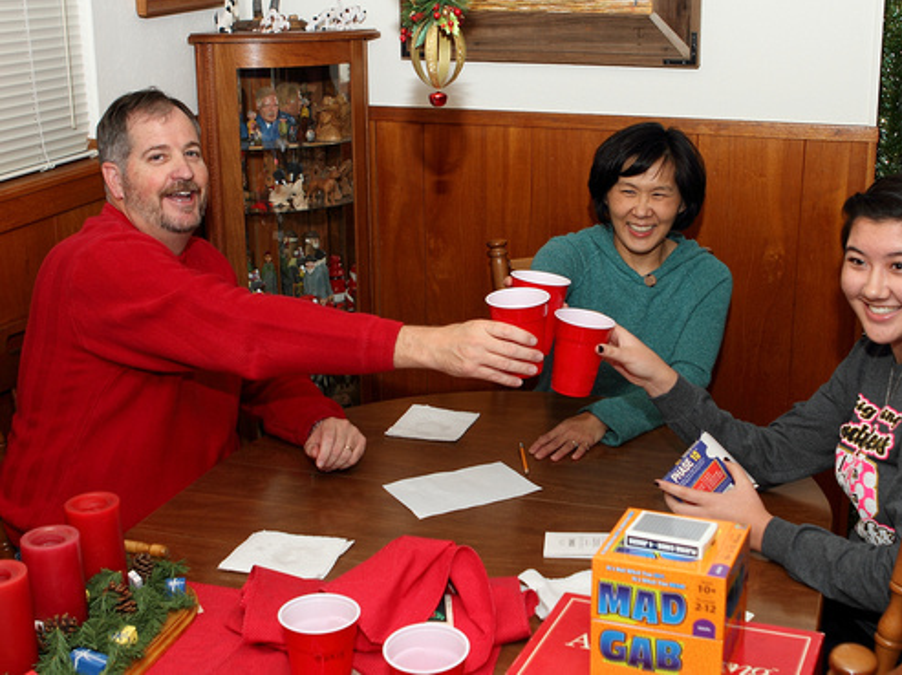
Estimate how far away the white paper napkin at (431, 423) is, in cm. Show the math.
Edge pixels: (384, 432), (478, 413)
Real size: about 19.8 cm
Apparent size = sqrt((478 - 384)^2 + (432 - 413)^2) = 96 px
Focal length: about 1060 px
Depth = focal length * real size / apparent size = 1060 * 19.8 / 96 = 218.6 cm
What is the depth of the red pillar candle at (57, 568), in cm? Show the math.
Edge pixels: (66, 524), (79, 623)
Real size: about 11.9 cm
Apparent size = sqrt((79 - 66)^2 + (623 - 524)^2) = 100 px
Depth = focal length * real size / apparent size = 1060 * 11.9 / 100 = 126.1 cm
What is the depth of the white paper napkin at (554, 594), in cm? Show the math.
Edge pixels: (517, 577), (591, 577)
Real size: about 10.5 cm
Apparent size = 591 - 517 = 74 px
Depth = focal length * real size / apparent size = 1060 * 10.5 / 74 = 150.4 cm
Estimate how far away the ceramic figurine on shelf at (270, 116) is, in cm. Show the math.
Edge pixels: (270, 86), (270, 145)
Real size: about 18.1 cm
Apparent size = 145 - 86 = 59 px
Depth = focal length * real size / apparent size = 1060 * 18.1 / 59 = 325.2 cm
